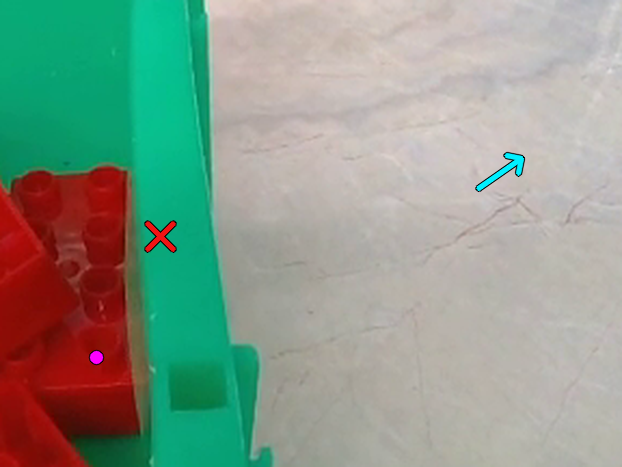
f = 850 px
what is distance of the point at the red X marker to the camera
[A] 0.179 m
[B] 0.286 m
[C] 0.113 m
[C]
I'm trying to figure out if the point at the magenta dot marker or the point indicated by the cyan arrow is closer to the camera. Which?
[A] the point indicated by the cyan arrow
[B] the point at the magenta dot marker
[B]
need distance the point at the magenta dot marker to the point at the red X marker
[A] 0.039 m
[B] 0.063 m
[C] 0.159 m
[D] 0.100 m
[B]
